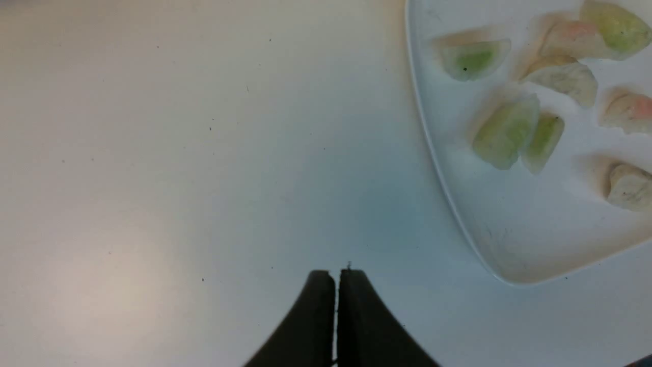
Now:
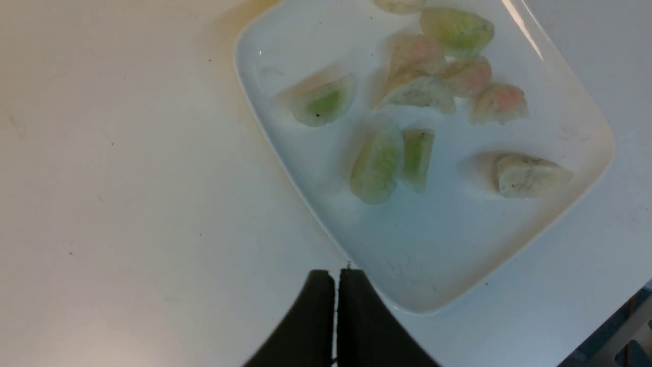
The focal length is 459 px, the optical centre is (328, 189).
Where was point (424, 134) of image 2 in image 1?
[557, 118]
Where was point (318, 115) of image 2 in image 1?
[465, 69]
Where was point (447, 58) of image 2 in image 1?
[599, 52]
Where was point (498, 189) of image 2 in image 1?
[607, 193]
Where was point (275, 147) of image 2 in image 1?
[416, 88]
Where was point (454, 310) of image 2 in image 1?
[532, 292]
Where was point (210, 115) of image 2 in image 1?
[365, 40]
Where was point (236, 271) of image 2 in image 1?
[349, 193]
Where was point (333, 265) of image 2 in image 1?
[436, 216]
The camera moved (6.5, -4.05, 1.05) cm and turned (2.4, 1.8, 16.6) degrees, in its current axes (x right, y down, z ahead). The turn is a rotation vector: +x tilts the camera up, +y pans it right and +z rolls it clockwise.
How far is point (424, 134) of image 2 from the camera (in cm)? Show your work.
In image 1: (557, 118)
Lens distortion: small
Corrected for the turn = (557, 118) rotated by (-2.4, -1.8, -16.6) degrees = (511, 79)
Disparity in x = 511 - 424 = 87 px
Pixels from centre = 511 - 328 = 183 px
Depth = (focal length × move right - pixels from centre × move ahead) / disparity = (459 × 6.5 - 183 × 1.05) / 87 = (2983.5 - 192.15) / 87 = 2791.35 / 87 = 32.1 cm
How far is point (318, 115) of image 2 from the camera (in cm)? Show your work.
In image 1: (465, 69)
Lens distortion: small
Corrected for the turn = (465, 69) rotated by (-2.4, -1.8, -16.6) degrees = (412, 59)
Disparity in x = 412 - 318 = 94 px
Pixels from centre = 412 - 328 = 84 px
Depth = (focal length × move right - pixels from centre × move ahead) / disparity = (459 × 6.5 - 84 × 1.05) / 94 = (2983.5 - 88.2) / 94 = 2895.3 / 94 = 30.8 cm
